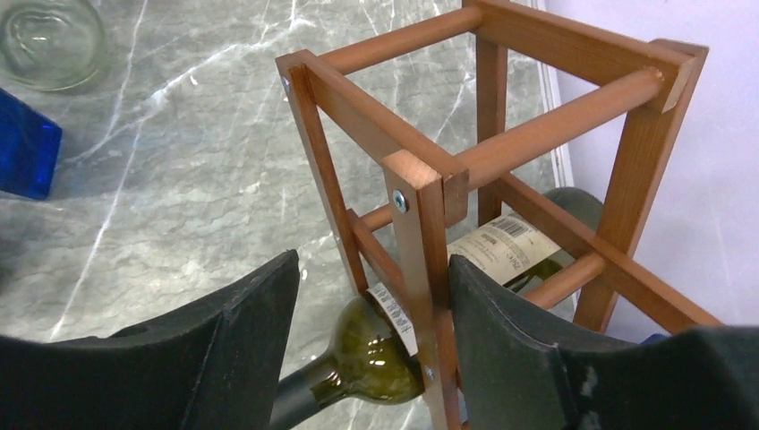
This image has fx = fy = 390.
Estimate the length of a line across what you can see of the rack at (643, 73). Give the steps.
Real span ≈ 18.0 cm
Opposite edges: (341, 253), (675, 140)
Apparent span = √((675 - 341)² + (253 - 140)²) = 353 px
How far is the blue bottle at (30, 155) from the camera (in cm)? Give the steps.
Real span ≈ 6.0 cm
Opposite edges: (30, 108), (30, 197)
Apparent span = 197 - 108 = 89 px
Depth = focal length · real span / apparent span = 390 · 6.0 / 89 = 26.3 cm
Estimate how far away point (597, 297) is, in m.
0.229
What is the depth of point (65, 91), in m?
0.298
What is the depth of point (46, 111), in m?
0.293
